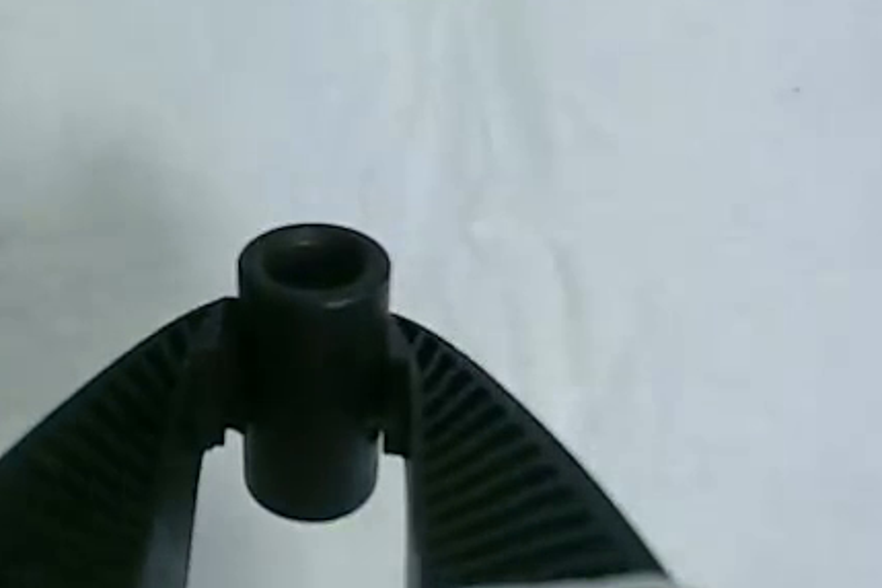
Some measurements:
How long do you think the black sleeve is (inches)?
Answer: ~1.7 inches
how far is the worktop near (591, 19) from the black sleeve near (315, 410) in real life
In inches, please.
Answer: ~4.0 inches
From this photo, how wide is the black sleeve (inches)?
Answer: ~0.9 inches
